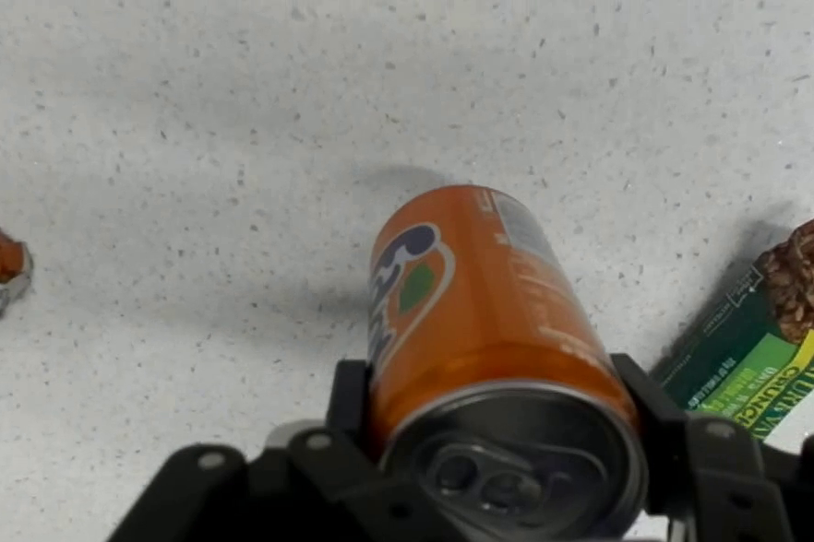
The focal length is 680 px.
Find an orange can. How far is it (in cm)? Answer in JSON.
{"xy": [502, 409], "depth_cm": 12.6}
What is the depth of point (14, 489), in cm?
30.6
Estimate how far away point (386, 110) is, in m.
0.218
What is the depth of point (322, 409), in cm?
27.5
